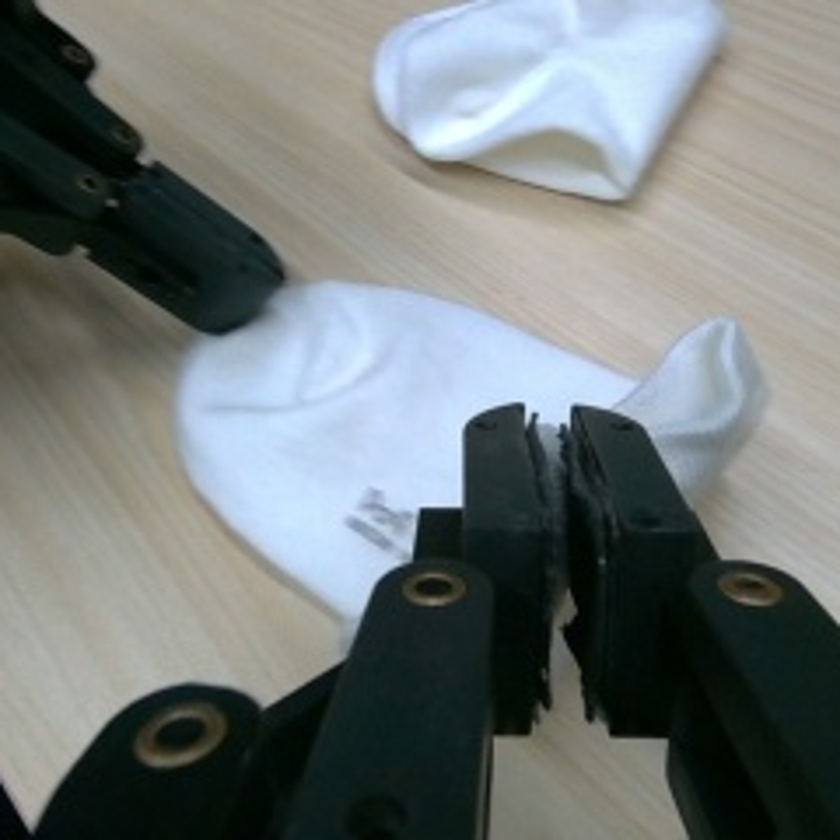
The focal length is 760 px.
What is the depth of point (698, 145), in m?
0.22
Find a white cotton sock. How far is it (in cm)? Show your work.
Pixel: (530, 89)
Endpoints: (379, 99), (687, 99)
Size in the image = 687 - 379 = 308 px
Real size: about 9.3 cm
Depth = focal length * real size / size in the image = 760 * 9.3 / 308 = 22.9 cm
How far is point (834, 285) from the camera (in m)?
0.19
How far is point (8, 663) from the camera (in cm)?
16.0
